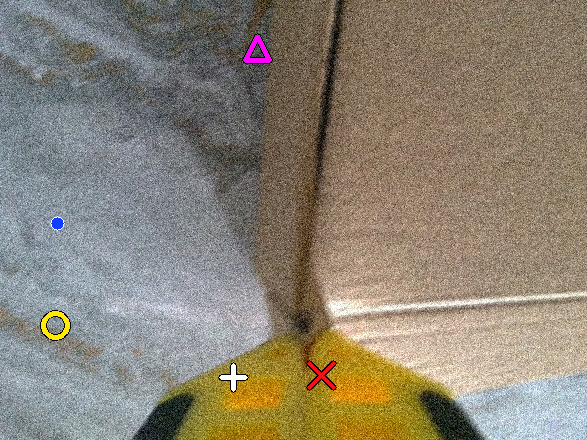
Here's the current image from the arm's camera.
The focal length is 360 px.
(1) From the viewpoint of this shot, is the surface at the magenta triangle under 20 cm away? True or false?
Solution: true
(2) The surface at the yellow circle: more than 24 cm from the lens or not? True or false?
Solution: false
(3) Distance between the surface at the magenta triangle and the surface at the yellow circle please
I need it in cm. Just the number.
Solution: 10.5
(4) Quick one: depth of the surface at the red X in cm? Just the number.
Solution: 6.9
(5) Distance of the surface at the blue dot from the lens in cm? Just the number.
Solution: 10.3
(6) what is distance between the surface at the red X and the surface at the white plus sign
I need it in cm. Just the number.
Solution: 1.7
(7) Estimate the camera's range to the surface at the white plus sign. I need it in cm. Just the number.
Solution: 7.0
